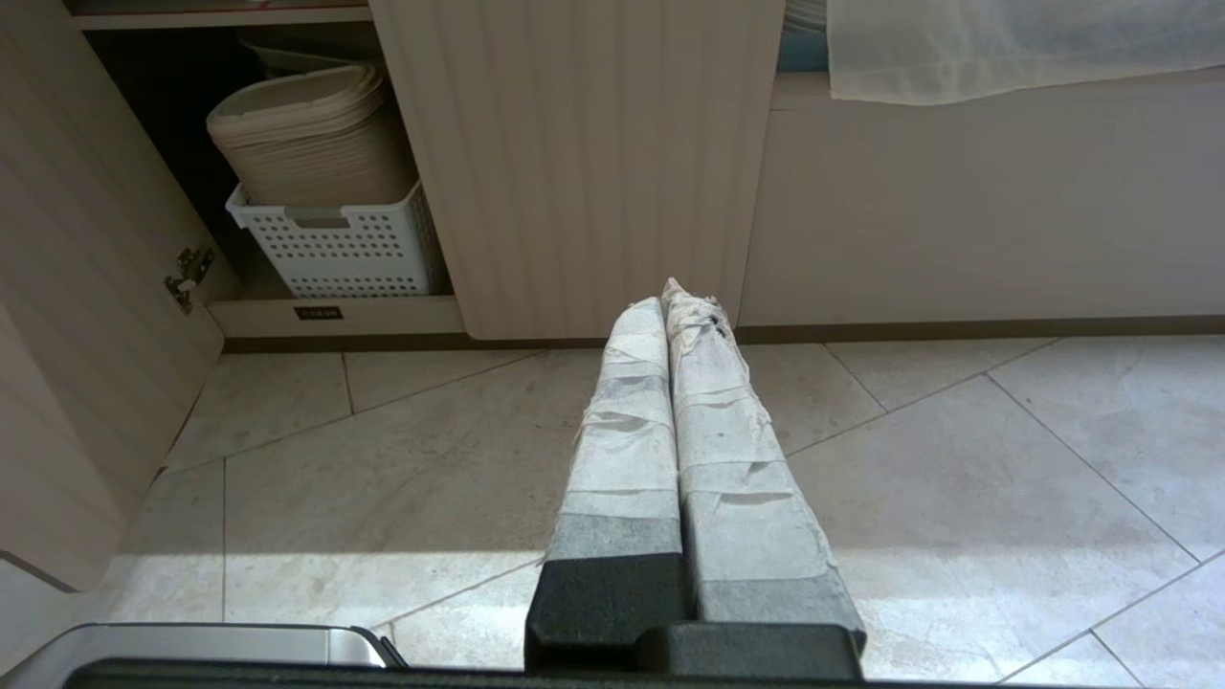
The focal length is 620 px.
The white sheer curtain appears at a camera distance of 66cm.
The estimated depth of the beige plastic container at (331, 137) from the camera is 76cm.
